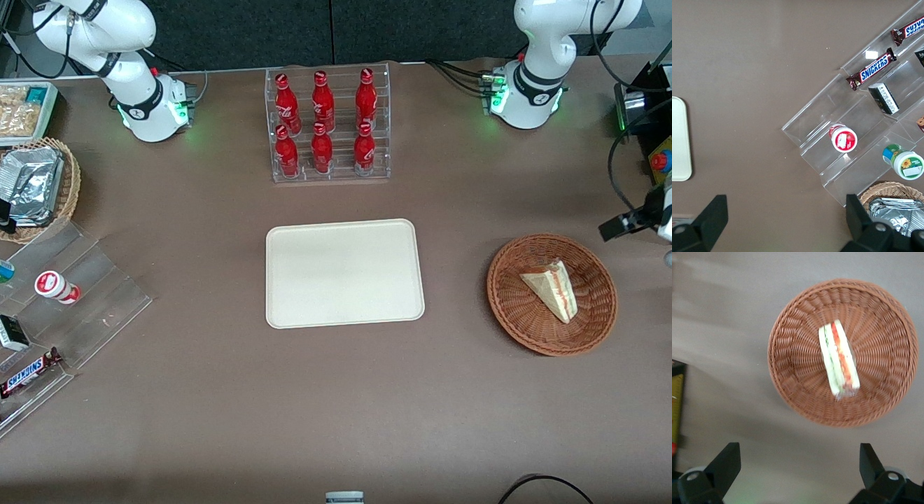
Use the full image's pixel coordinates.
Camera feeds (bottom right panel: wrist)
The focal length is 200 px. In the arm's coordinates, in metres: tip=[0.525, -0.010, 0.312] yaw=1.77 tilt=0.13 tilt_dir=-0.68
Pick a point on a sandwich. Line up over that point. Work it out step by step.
Sandwich: at (838, 363)
Where the gripper would land: (823, 371)
Gap right in the image ≈ 0.032 m
Gap up in the image ≈ 0.033 m
Image right, in the arm's axes = (cos(yaw), sin(yaw)) = (cos(1.77), sin(1.77)) = (-0.198, 0.980)
Image up, in the arm's axes = (-sin(yaw), cos(yaw)) = (-0.980, -0.198)
Move = gap right * image right + gap up * image up = 0.032 * (-0.198, 0.980) + 0.033 * (-0.980, -0.198) = (-0.039, 0.025) m
Target = tip + move = (0.525, -0.010) + (-0.039, 0.025) = (0.486, 0.015) m
Length of the move = sqrt((-0.039)^2 + 0.025^2) = 0.046 m
Lined up before the move (within 0.02 m)? 0.046 >= 0.02, so no
